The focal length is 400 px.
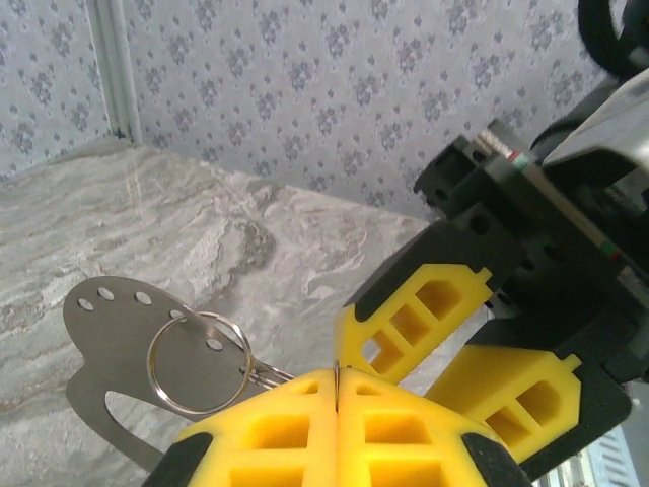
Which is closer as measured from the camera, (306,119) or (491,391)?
(491,391)

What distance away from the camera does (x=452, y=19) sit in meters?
0.563

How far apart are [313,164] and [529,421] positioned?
67.5cm

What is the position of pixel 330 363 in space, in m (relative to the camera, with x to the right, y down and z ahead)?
(0.001, 0.122, 0.406)

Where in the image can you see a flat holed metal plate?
(101,350)

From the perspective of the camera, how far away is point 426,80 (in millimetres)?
615

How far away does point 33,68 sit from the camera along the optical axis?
618 mm

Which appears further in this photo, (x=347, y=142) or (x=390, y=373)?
(x=347, y=142)

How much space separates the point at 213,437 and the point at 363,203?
710 mm

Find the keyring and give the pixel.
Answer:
[152,357]

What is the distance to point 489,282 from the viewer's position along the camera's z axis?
11.2 cm

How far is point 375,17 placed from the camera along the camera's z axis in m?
0.591

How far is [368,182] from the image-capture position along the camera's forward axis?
73.5 cm

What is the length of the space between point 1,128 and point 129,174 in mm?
186

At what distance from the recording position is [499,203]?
115 millimetres

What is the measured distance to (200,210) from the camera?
594 millimetres

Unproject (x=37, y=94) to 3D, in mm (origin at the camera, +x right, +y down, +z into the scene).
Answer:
(-472, -241, 635)

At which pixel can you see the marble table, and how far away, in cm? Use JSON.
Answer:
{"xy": [81, 213], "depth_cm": 54.7}

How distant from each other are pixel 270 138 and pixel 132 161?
245mm

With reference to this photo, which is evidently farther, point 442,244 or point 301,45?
point 301,45
